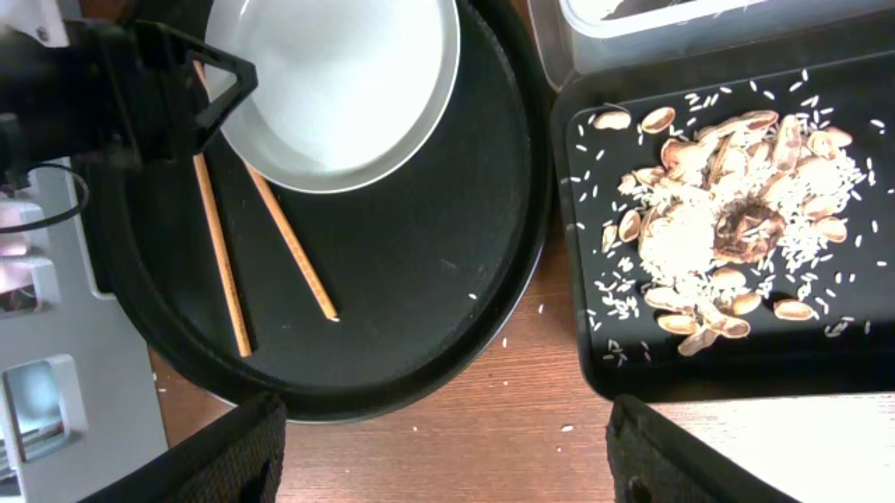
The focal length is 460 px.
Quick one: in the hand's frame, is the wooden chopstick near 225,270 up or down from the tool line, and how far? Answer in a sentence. It's 88 millimeters down.
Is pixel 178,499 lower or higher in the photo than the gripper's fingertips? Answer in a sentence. Pixel 178,499 is lower in the photo.
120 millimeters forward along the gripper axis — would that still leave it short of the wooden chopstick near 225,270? Yep.
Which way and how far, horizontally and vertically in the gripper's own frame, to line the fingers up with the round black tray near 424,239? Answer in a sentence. You'd move 15 millimeters left and 53 millimeters down.
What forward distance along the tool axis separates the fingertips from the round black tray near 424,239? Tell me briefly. Approximately 219 millimeters.
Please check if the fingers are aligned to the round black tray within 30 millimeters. Nope.
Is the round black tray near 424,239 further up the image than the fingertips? Yep.
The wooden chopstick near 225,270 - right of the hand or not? Nope.
